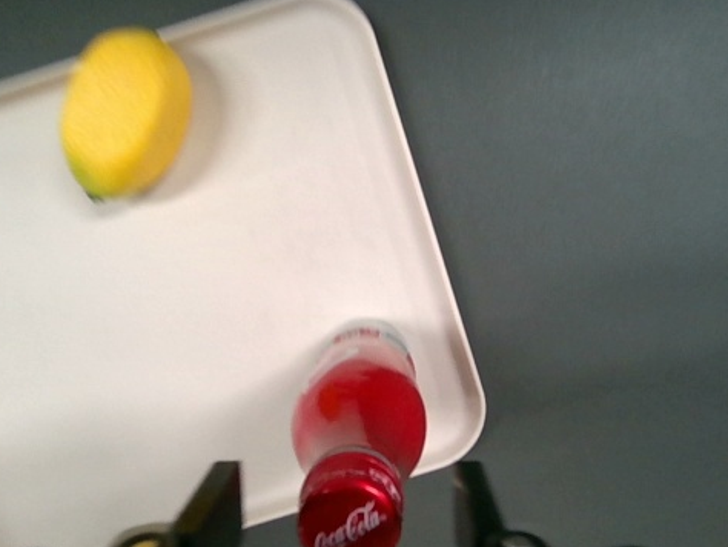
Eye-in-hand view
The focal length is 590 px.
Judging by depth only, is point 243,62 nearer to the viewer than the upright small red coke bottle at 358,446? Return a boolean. false
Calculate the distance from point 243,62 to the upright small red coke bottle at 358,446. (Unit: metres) Around 0.228 metres, point to point.
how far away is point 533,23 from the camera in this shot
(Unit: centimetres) Point 533,23 sits about 31.6 centimetres away.
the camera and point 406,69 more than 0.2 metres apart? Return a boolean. true
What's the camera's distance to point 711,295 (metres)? Approximately 0.322 metres.
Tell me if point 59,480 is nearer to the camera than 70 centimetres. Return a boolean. true
